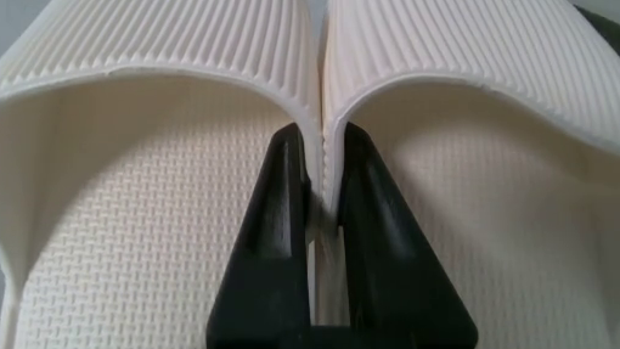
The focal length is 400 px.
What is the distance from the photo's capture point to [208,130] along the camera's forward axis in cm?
13.3

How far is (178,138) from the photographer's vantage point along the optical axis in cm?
13.4

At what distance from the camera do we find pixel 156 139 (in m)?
0.13

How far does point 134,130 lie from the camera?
5.18 inches
